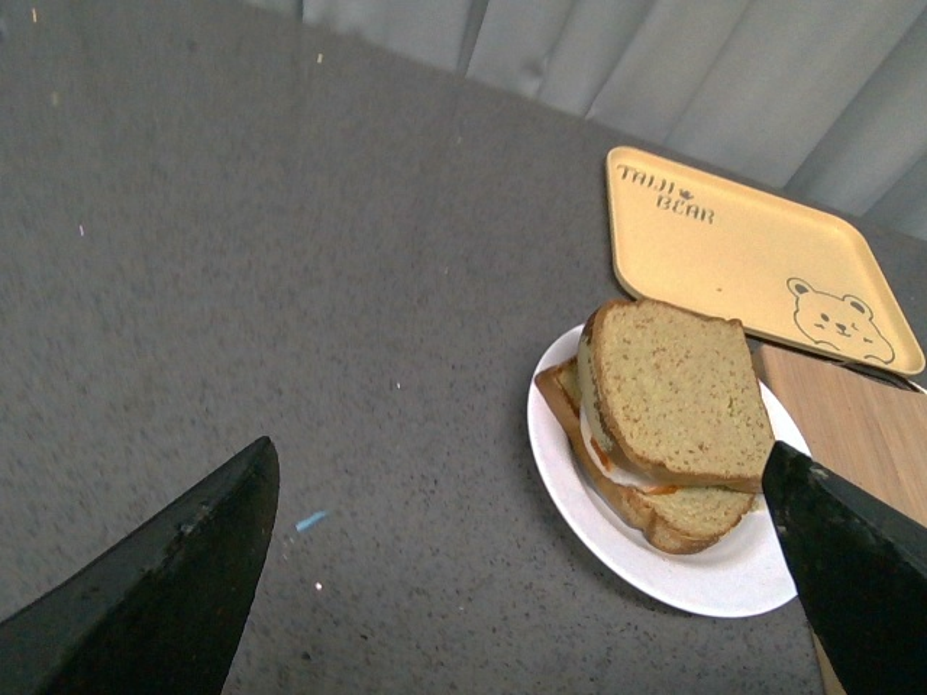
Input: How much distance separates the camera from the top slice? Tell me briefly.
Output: I'd say 32.5 cm.
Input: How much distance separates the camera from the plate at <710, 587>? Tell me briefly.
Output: I'd say 30.8 cm.
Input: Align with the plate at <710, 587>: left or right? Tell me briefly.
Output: Looks like right.
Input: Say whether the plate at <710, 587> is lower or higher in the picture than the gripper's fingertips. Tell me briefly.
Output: The plate at <710, 587> is lower in the picture.
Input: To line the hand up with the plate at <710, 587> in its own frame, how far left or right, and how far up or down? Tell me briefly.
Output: Go 12.3 cm right and 19.4 cm down.
